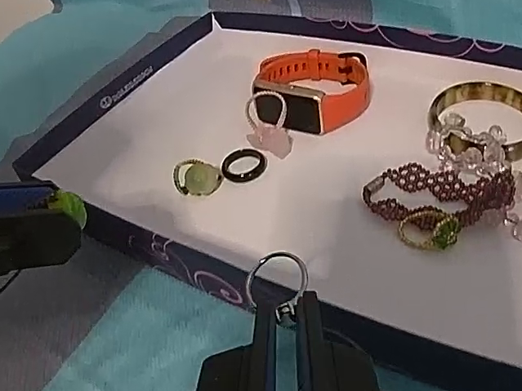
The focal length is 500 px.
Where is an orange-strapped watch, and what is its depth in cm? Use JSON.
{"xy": [317, 112], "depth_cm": 25.2}
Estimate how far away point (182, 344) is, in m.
0.184
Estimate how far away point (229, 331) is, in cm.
18.6
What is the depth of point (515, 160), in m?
0.221
